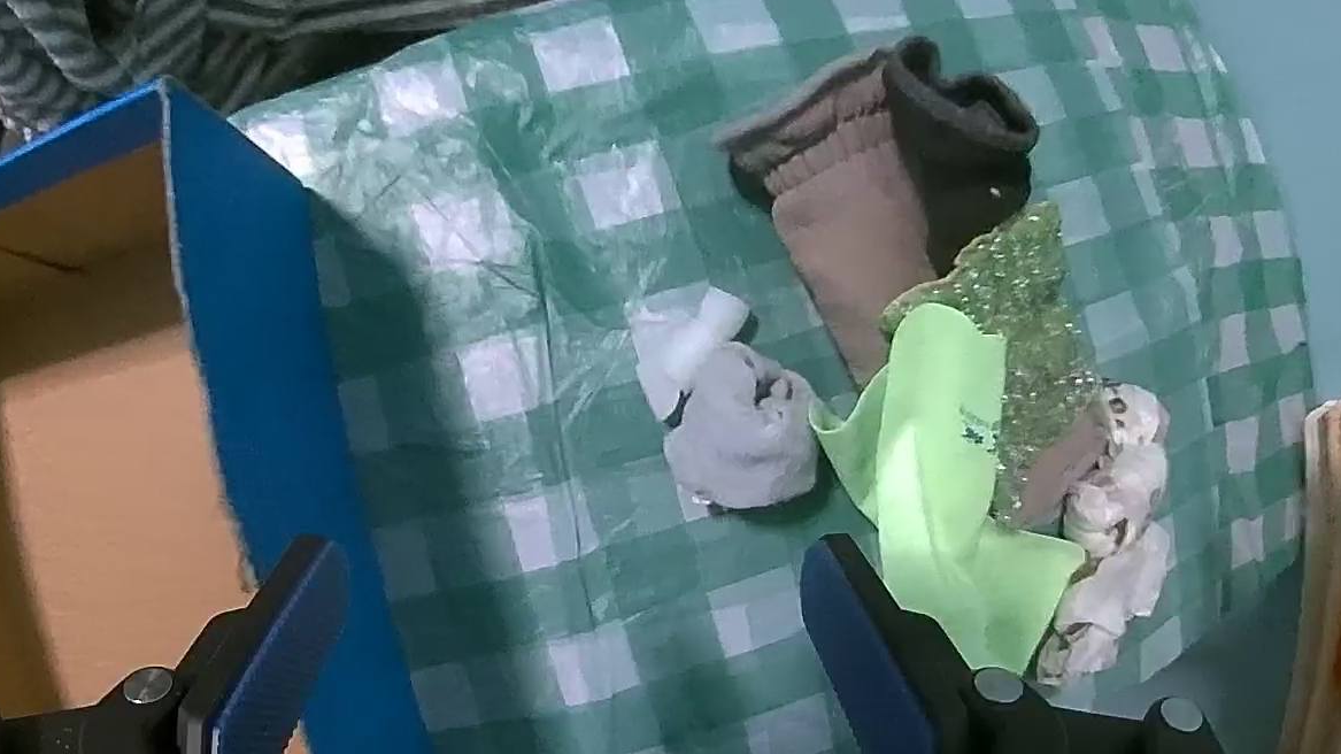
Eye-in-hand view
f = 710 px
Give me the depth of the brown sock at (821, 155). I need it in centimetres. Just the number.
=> 22.4
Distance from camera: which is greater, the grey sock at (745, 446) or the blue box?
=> blue box
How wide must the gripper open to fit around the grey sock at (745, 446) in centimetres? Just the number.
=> 5.0
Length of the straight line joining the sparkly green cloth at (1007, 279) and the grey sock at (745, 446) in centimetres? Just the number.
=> 10.9
